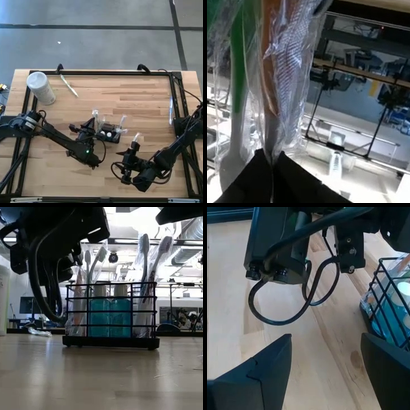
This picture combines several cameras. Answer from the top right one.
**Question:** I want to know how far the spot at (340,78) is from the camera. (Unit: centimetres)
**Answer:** 335.4 centimetres, roughly.

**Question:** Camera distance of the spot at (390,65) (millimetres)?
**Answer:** It's roughly 3012 millimetres from the lens.

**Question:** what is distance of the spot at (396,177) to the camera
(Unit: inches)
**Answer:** About 184.0 inches.

